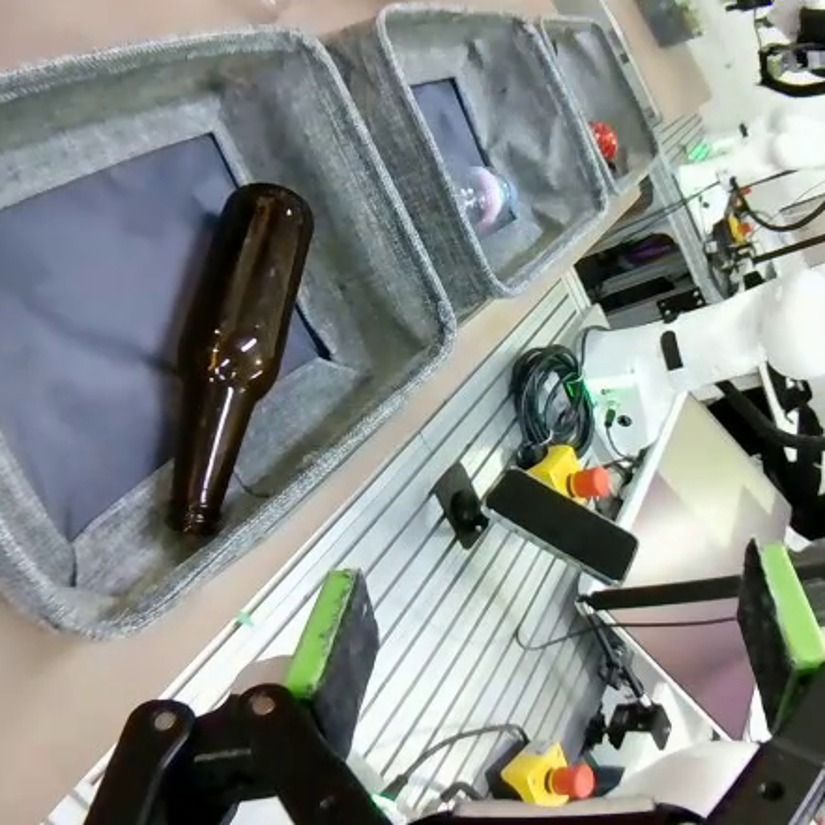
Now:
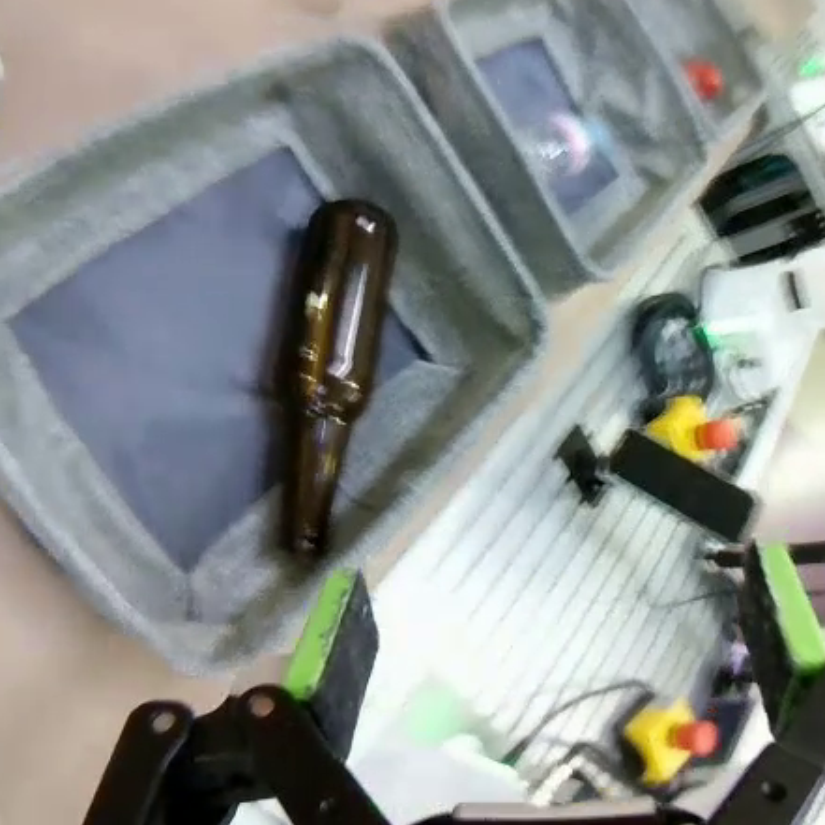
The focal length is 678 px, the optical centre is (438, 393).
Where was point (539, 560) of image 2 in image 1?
[415, 593]
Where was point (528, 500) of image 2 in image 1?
[403, 533]
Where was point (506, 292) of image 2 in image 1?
[414, 293]
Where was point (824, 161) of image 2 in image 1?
[705, 242]
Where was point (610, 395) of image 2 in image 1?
[490, 439]
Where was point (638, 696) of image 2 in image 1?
[512, 741]
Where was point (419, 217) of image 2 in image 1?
[334, 216]
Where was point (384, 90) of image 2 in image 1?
[317, 87]
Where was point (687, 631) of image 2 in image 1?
[558, 677]
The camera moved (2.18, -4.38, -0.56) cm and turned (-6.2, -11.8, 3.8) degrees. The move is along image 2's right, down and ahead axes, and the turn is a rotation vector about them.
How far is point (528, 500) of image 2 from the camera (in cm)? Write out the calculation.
Match in image 1: (403, 533)
Lens distortion: small
Without the rotation = (403, 533) rotated by (6.2, 11.8, -3.8) degrees = (550, 456)
Parallax in y = 456 - 500 = -44 px
Pixels from centre = 456 - 393 = 63 px
Depth = (focal length * move down - pixels from centre * move ahead) / parallax = (678 * (-4.38) - 63 * (-0.56)) / (-44) = (-2969.64 - (-35.28)) / (-44) = -2934.36 / (-44) = 66.7 cm
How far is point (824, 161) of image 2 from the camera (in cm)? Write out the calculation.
Match in image 1: (705, 242)
Lens distortion: too large to triangulate
Depth by eye ~ 155.5 cm
